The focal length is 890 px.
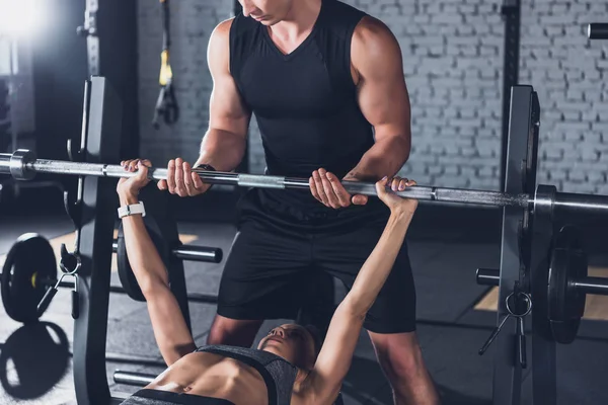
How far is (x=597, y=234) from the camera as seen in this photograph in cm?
511

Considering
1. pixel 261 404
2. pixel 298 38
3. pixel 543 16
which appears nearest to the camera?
pixel 261 404

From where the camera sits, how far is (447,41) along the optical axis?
5809 mm

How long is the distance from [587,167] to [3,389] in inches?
158

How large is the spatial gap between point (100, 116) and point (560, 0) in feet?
13.2

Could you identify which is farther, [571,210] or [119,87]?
[119,87]

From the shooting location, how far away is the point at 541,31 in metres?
5.59

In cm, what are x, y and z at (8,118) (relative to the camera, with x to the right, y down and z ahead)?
(-186, -53, 560)

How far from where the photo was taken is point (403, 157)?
6.93 feet

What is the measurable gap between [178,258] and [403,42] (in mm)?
3679

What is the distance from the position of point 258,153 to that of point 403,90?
166 inches

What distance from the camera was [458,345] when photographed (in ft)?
10.7

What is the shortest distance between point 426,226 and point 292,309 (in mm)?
3317

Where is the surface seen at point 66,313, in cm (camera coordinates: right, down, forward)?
(-99, 46, 370)

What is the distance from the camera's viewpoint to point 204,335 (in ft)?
11.0

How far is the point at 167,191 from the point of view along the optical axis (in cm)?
232

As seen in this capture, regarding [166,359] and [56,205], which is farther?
[56,205]

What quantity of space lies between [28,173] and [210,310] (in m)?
1.60

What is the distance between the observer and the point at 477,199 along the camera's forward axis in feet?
5.89

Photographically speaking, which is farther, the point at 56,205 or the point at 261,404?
the point at 56,205

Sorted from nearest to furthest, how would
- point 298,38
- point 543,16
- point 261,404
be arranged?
point 261,404, point 298,38, point 543,16

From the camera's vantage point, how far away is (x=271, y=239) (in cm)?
218

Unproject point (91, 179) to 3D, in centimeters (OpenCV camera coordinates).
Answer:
(-54, -6, 228)
